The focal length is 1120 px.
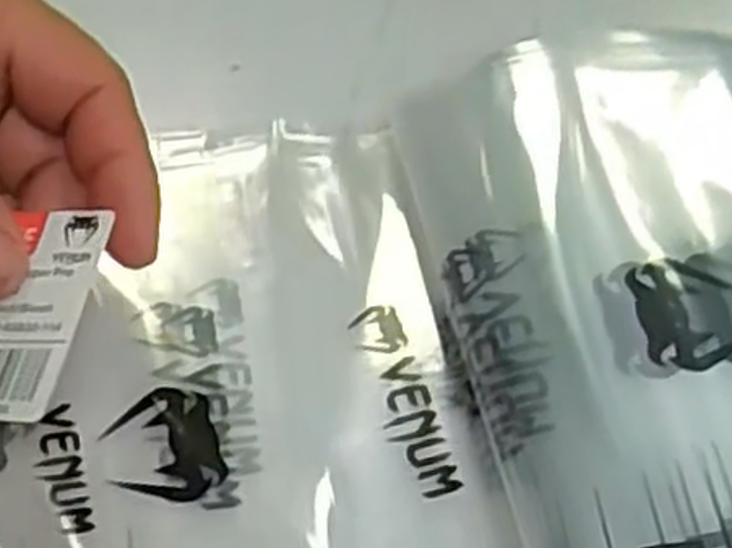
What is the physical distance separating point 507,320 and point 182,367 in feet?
0.284

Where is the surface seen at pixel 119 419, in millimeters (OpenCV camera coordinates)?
(-64, 38, 287)

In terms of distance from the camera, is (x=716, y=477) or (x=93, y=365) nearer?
(x=716, y=477)

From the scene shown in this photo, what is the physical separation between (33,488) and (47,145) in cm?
8.7

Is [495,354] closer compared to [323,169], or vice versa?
[495,354]

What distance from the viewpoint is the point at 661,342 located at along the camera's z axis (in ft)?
0.924

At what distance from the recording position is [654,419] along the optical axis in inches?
10.70

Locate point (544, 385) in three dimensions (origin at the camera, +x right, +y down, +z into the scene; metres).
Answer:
(0.043, 0.027, 0.278)

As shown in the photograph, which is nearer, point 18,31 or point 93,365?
point 18,31

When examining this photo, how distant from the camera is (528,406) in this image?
27.8cm

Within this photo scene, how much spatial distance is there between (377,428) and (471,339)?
0.111 ft

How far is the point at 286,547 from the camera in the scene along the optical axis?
275 mm

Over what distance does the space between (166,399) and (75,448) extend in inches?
1.06

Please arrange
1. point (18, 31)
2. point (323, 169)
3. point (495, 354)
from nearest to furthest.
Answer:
point (18, 31)
point (495, 354)
point (323, 169)

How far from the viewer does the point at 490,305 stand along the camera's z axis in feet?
0.965

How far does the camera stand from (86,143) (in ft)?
0.874

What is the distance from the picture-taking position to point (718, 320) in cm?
28.9

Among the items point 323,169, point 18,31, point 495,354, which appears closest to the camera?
point 18,31

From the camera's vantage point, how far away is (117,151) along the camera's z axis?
263 millimetres

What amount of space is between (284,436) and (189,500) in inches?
1.22

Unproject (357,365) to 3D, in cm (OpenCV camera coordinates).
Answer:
(-0.2, 2.5, 30.7)

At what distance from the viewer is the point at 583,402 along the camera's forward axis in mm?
274

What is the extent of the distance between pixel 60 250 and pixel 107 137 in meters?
0.029
